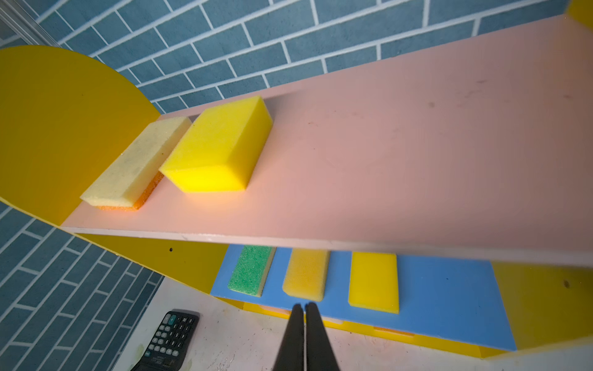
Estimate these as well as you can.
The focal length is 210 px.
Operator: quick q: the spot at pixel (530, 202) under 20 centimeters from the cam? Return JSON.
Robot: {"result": true}
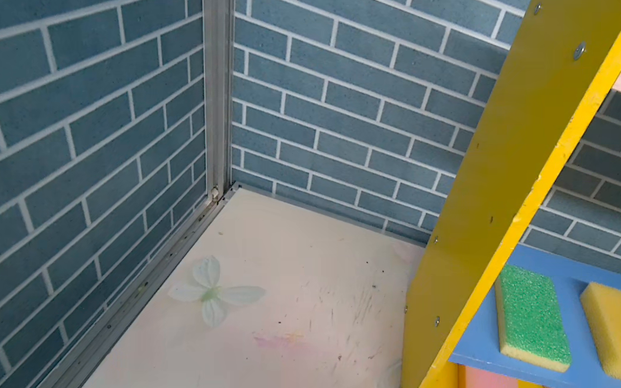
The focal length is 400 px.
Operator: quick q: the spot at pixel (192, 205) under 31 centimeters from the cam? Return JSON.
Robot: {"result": false}
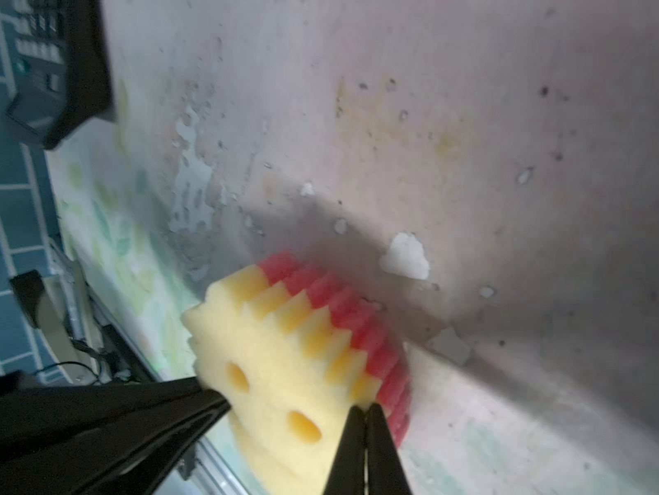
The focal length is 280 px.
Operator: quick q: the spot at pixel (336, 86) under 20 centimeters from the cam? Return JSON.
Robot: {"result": true}
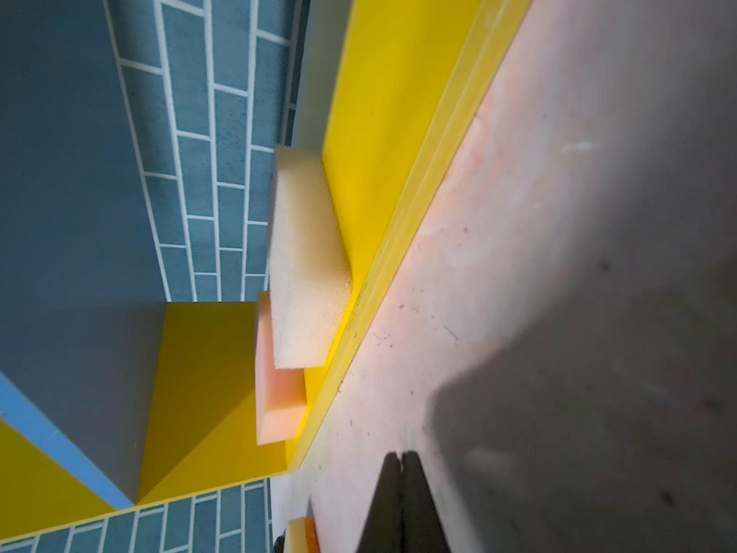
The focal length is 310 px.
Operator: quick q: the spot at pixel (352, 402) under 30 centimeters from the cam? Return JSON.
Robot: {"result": true}
